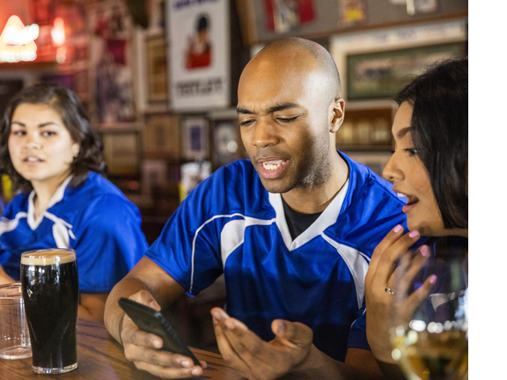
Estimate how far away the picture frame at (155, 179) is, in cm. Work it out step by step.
Opposite edges: (149, 159), (149, 194)
True span ≈ 29.3 cm
Span in the image = 194 - 159 = 35 px
Focal length ≈ 590 px
Distance from the camera = focal length * true span / span in the image = 590 * 29.3 / 35 = 493.9 cm
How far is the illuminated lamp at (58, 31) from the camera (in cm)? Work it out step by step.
Opposite edges: (57, 17), (59, 46)
True span ≈ 25.4 cm
Span in the image = sqrt((59 - 57)^2 + (46 - 17)^2) = 29 px
Distance from the camera = focal length * true span / span in the image = 590 * 25.4 / 29 = 516.8 cm
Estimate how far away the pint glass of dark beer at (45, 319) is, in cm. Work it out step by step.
Opposite edges: (49, 248), (49, 374)
True span ≈ 22.1 cm
Span in the image = 374 - 248 = 126 px
Distance from the camera = focal length * true span / span in the image = 590 * 22.1 / 126 = 103.5 cm
